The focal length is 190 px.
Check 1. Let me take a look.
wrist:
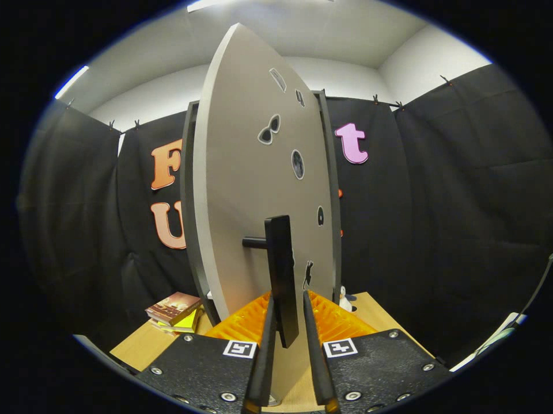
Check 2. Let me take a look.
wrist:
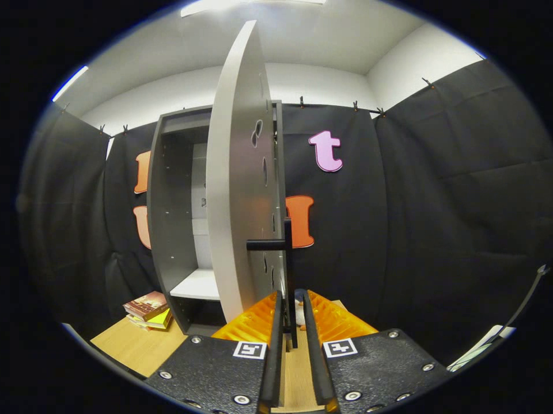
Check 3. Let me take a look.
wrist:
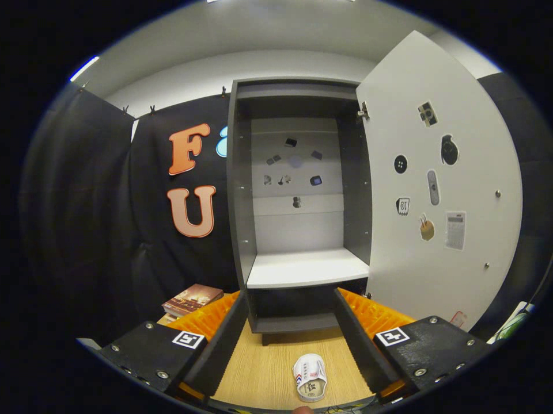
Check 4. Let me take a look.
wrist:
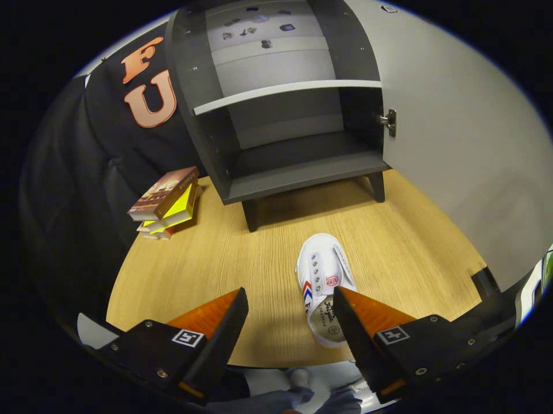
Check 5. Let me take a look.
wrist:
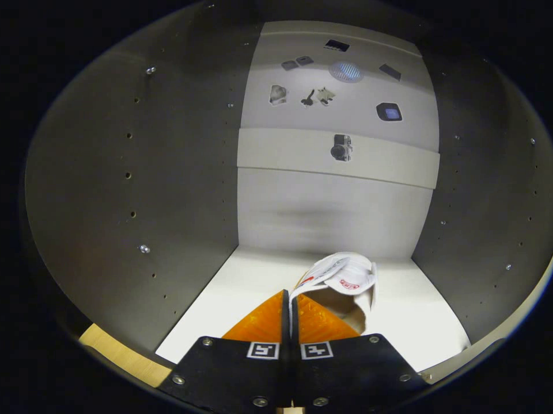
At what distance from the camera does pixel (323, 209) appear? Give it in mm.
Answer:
295mm
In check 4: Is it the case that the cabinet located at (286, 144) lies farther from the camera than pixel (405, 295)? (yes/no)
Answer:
yes
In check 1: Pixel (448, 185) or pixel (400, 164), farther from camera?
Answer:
pixel (400, 164)
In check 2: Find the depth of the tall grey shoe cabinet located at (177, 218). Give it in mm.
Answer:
591mm
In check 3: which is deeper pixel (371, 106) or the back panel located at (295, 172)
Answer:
the back panel located at (295, 172)
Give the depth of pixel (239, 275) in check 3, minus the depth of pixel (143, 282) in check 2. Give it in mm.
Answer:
-446mm
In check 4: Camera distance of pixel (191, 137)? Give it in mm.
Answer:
278mm
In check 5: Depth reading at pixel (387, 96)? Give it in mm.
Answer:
222mm
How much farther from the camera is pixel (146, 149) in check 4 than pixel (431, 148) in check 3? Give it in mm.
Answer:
478mm
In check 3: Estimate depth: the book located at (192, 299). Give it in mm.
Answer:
616mm
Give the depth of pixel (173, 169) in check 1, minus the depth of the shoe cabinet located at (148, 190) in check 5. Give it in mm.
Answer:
775mm
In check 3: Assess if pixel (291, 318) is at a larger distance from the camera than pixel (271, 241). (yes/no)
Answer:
no
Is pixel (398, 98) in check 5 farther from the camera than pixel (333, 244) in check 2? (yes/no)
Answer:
no
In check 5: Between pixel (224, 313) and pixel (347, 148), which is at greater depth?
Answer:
pixel (347, 148)
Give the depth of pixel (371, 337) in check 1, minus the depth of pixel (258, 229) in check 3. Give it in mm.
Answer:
-650mm
